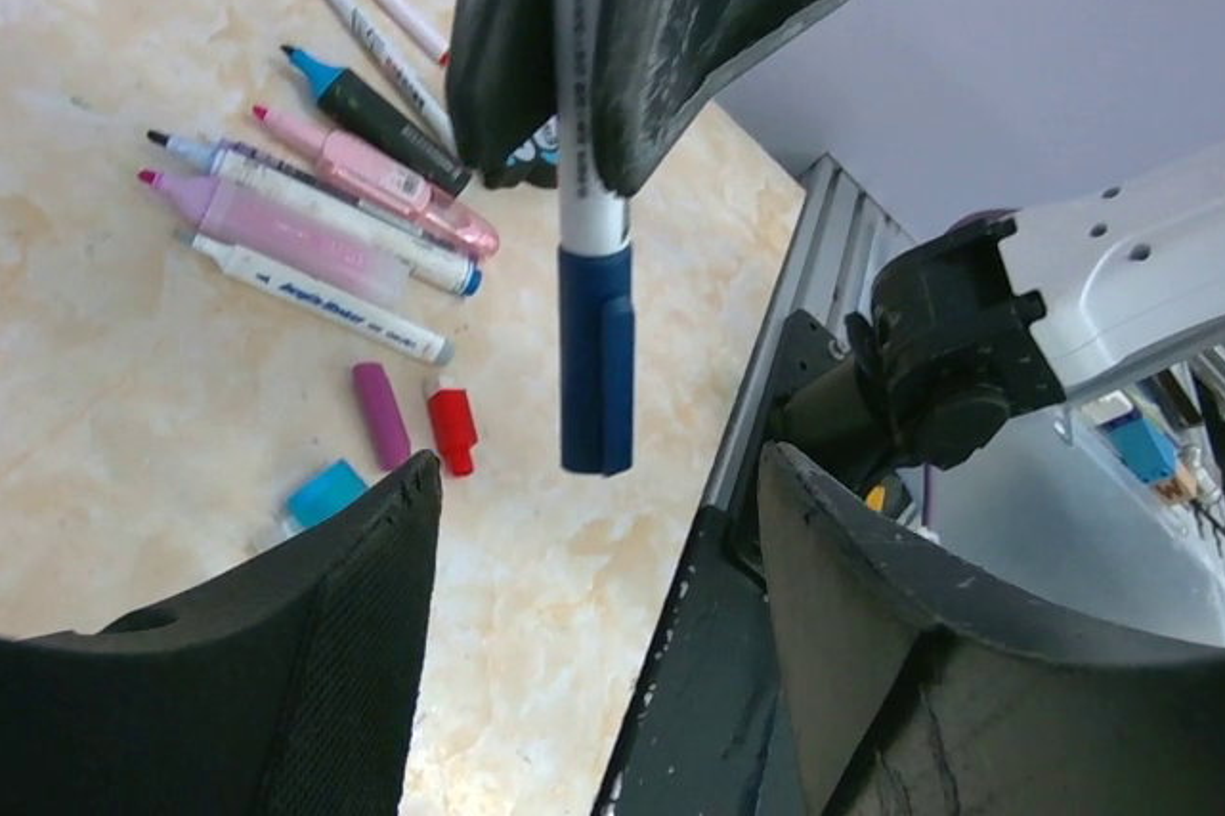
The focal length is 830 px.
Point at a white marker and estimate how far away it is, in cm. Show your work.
Pixel: (262, 272)
Edge pixels: (192, 241), (450, 356)
Size in the image = sqrt((450 - 192)^2 + (356 - 241)^2) = 282 px
Physical size ≈ 10.4 cm
Distance from the camera = focal length * physical size / size in the image = 830 * 10.4 / 282 = 30.6 cm
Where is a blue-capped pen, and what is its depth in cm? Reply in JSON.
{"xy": [595, 213], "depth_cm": 10.7}
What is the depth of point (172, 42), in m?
0.34
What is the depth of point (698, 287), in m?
0.49
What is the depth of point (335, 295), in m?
0.32
